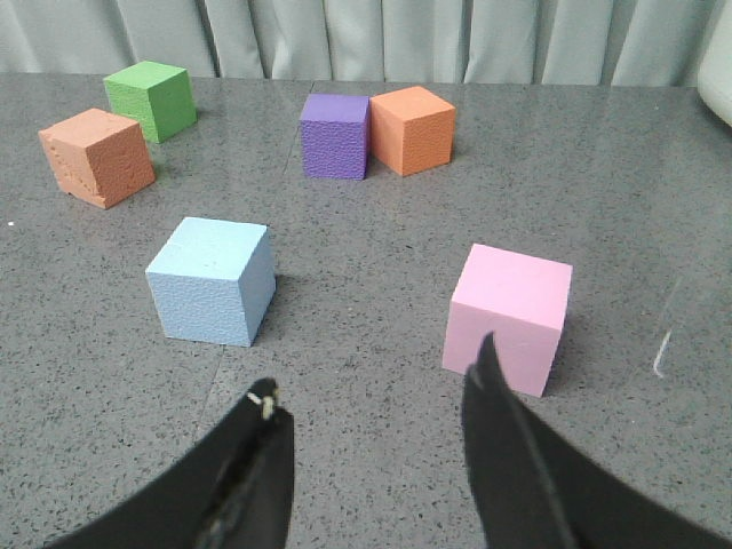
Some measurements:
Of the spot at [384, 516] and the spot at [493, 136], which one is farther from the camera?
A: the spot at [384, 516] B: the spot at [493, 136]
B
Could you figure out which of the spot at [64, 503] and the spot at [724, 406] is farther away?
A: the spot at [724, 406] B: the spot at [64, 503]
A
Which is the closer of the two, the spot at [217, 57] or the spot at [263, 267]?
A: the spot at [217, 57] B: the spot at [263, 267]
B
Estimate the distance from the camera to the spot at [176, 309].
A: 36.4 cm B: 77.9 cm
A
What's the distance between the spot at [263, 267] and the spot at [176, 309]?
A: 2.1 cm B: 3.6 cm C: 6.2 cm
C
